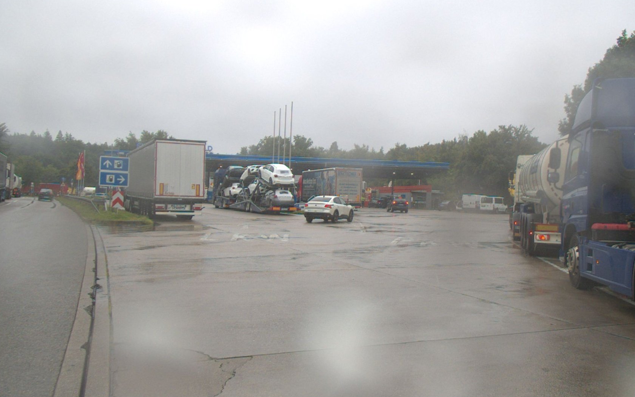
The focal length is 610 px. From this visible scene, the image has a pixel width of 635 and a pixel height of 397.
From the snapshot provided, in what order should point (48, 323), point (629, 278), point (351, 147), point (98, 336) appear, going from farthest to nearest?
1. point (351, 147)
2. point (629, 278)
3. point (48, 323)
4. point (98, 336)

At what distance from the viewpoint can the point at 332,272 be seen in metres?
12.0

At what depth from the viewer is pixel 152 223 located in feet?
92.4

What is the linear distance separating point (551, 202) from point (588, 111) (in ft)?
19.0

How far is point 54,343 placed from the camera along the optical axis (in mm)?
6076

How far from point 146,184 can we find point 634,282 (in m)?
29.7

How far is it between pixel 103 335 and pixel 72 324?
0.73 meters

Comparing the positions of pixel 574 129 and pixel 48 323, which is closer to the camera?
pixel 48 323

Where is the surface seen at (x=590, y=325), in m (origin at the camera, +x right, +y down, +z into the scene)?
(3.39, 1.51, 7.46)

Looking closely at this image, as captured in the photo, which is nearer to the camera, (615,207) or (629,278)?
(629,278)

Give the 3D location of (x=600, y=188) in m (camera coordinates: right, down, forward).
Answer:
(4.83, -0.16, 10.22)

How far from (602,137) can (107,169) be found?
1103 inches

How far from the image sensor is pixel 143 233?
30.8 m

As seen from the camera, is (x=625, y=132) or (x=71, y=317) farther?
(x=625, y=132)

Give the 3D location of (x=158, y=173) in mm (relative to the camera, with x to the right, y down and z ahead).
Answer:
(-7993, -1210, 30791)

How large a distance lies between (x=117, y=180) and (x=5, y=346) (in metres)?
28.4

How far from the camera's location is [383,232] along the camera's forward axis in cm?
2569

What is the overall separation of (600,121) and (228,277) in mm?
6987

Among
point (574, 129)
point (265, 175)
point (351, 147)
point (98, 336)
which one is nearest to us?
point (98, 336)

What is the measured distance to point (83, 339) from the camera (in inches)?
250

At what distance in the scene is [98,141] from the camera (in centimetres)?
3293

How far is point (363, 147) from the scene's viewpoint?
55.2 metres

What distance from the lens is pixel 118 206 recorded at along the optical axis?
97.7ft
